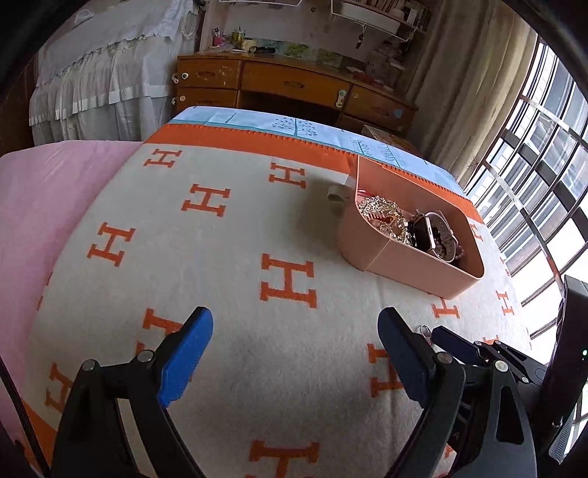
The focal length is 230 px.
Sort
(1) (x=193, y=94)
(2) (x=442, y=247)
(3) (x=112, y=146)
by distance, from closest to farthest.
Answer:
(2) (x=442, y=247) < (3) (x=112, y=146) < (1) (x=193, y=94)

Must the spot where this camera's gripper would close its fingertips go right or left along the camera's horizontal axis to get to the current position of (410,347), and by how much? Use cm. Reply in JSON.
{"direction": "right", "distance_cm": 4.8}

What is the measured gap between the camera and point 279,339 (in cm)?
15.3

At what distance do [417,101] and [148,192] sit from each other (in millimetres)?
1208

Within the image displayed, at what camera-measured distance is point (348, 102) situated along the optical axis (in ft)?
2.79

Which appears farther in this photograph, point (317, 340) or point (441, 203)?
point (441, 203)

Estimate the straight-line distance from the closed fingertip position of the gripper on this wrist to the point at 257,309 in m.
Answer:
0.04

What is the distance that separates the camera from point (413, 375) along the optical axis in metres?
0.07

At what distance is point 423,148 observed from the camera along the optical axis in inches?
32.34

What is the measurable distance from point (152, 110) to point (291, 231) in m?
1.18

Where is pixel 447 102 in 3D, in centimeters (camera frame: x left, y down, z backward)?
(-64.3, -61.2, -62.1)

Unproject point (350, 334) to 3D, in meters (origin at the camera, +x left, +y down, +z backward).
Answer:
(-0.045, 0.067, -0.165)

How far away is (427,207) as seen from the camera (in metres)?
0.27

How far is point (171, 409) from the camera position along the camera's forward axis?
0.10 m

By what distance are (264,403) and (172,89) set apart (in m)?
1.35

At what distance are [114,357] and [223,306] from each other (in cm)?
9.8

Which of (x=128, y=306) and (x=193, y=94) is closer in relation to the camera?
(x=128, y=306)

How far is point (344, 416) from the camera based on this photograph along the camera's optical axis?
124 millimetres

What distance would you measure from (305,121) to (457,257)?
37.9 centimetres

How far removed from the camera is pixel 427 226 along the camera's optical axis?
0.710 feet

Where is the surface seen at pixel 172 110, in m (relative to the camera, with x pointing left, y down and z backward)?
(0.666, -0.766, -0.946)

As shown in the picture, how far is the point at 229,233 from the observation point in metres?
0.20

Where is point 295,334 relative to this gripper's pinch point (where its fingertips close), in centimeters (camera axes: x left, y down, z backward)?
(-0.2, 2.7, -2.7)

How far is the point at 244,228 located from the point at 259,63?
0.96 meters

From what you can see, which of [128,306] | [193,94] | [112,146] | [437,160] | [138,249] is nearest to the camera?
[128,306]

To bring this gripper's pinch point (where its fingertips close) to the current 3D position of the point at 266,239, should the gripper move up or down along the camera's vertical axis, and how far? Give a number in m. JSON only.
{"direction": "up", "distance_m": 0.044}
